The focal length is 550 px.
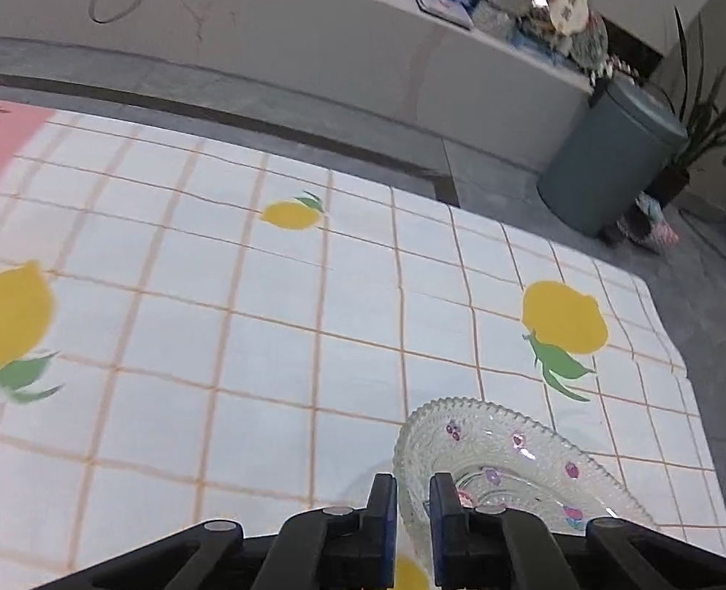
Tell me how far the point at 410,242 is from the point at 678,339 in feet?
3.666

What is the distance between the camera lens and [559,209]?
4.444 feet

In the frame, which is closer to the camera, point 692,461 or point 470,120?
point 692,461

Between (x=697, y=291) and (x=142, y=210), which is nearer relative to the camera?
(x=142, y=210)

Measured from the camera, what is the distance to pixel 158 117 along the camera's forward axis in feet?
3.451

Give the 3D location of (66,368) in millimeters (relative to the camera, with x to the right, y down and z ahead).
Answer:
(-136, 30, 221)

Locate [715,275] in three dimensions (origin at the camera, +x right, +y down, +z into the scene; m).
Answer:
(1.187, -0.096, 1.575)

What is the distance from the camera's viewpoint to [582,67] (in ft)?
4.468

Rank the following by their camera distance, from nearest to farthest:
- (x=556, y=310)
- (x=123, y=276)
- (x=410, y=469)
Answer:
(x=410, y=469) → (x=123, y=276) → (x=556, y=310)

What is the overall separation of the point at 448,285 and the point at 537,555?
0.279 meters

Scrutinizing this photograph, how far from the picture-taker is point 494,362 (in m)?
0.320

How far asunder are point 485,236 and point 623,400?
0.526 ft

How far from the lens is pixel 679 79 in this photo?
1.406 m

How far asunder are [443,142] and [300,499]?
1.289 metres

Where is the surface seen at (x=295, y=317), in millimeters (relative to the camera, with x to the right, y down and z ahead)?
(-36, 11, 289)

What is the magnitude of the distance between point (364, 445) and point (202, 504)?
0.272 feet

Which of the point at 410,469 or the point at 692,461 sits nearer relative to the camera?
the point at 410,469

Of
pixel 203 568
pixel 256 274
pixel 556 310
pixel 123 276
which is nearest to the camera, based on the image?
pixel 203 568

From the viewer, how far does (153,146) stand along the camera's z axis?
345mm

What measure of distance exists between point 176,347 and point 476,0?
1.393m

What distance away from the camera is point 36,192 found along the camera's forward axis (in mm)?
281

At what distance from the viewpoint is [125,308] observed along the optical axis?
10.01 inches

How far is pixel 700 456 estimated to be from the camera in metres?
0.337
